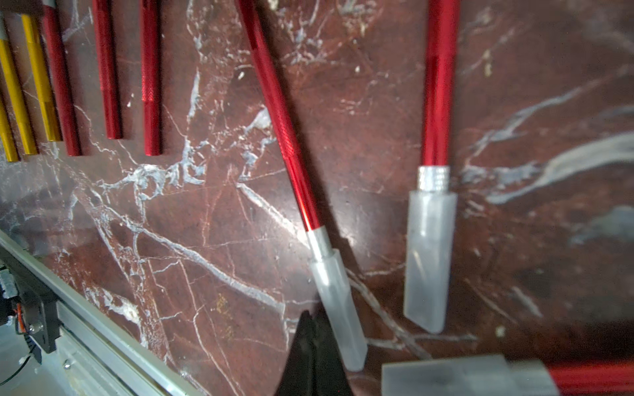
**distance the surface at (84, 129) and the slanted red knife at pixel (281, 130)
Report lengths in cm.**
17.4 cm

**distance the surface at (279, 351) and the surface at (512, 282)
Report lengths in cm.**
10.2 cm

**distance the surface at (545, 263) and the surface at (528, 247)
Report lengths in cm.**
0.6 cm

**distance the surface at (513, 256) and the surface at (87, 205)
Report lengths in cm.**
26.7 cm

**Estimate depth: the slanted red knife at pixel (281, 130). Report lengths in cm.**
8.7 cm

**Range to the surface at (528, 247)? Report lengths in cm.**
6.4 cm

